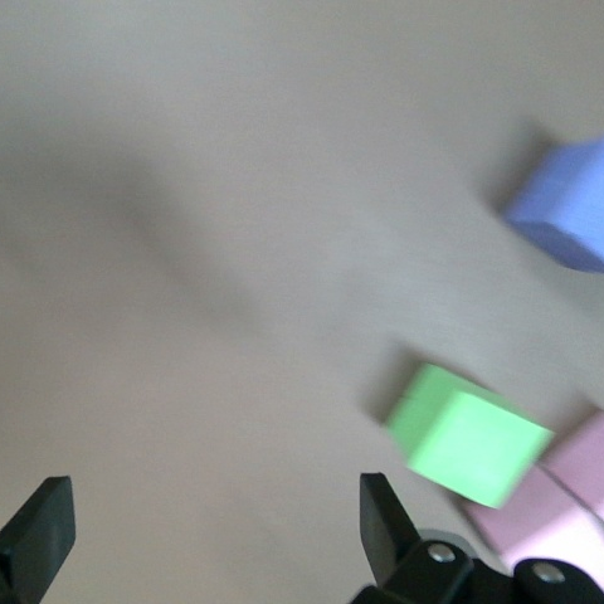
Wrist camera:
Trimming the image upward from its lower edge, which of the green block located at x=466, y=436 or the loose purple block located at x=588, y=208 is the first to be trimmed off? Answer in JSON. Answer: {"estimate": "the green block"}
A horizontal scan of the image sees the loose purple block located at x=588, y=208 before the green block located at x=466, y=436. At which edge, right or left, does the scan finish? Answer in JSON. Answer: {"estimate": "left"}
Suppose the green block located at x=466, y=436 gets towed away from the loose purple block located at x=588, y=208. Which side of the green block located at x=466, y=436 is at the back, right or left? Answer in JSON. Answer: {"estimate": "right"}
